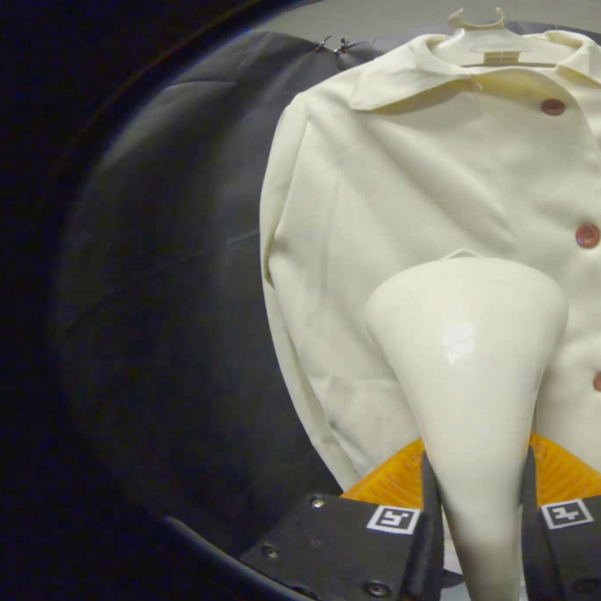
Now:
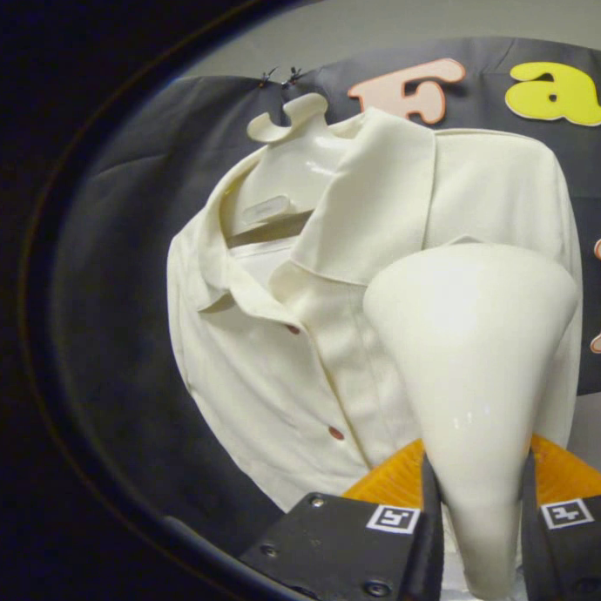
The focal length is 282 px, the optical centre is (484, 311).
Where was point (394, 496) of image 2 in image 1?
on the gripper
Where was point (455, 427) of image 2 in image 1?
moved
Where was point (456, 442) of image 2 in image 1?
moved
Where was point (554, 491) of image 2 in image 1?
on the gripper
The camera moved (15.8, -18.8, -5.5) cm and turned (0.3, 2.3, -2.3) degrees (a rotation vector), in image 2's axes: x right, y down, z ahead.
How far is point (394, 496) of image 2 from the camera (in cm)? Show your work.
Match in image 1: it moves with the camera, so can't triangulate
Depth: about 7.3 cm
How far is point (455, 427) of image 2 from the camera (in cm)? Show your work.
Match in image 1: it moved, so can't triangulate
Depth: about 9.3 cm
